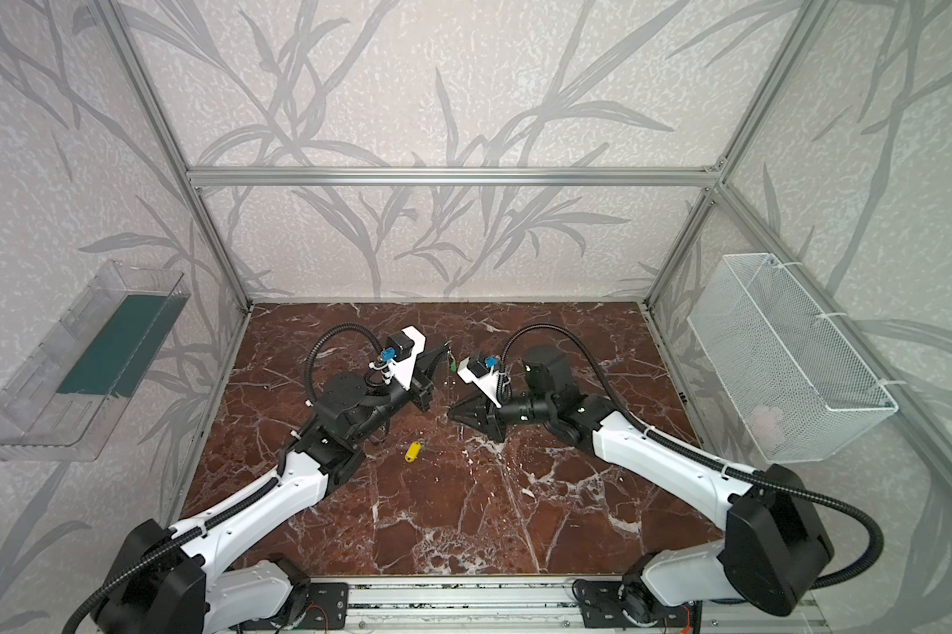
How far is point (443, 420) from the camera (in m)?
1.00
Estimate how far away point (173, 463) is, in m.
0.95
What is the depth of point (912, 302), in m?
0.62
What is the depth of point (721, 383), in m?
0.83
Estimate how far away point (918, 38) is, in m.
0.60
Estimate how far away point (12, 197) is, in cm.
58.5
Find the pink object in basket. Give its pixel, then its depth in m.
(768, 426), 0.745 m
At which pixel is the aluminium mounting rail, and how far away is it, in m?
(411, 607), 0.769 m
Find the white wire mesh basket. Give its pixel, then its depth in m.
(796, 404), 0.771 m
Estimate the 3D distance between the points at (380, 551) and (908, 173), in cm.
103.2
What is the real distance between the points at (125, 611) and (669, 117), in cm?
118.0
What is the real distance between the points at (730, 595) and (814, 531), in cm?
13.1
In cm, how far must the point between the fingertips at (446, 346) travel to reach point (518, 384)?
13.2
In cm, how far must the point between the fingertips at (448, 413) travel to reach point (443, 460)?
21.0
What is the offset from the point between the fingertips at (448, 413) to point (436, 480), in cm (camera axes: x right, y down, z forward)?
-2.0, 16.5, 13.8
